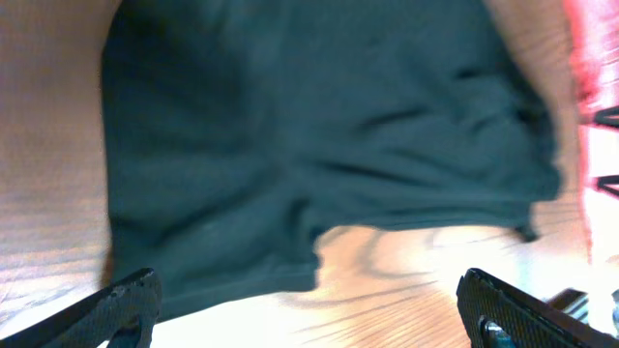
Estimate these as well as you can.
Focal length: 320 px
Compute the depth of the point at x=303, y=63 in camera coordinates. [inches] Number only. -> 10.6
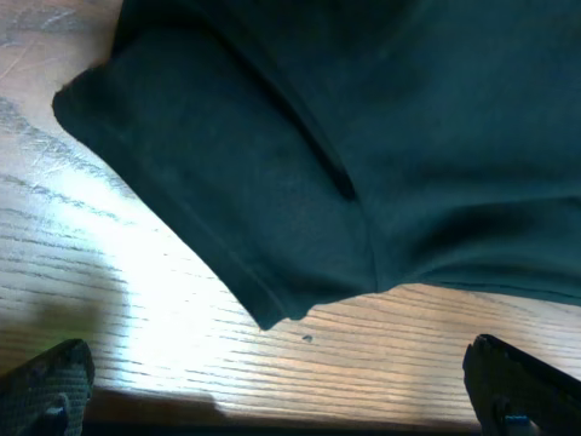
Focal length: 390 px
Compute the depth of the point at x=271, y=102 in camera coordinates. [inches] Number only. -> 7.1
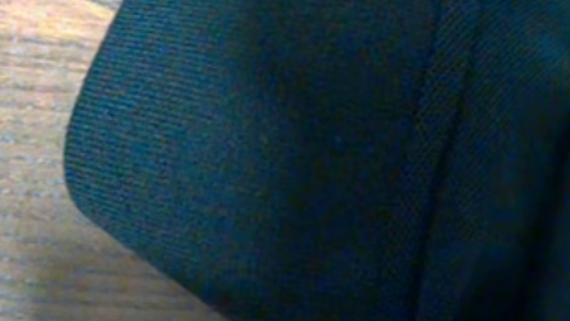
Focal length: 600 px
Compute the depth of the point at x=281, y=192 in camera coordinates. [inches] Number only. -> 4.1
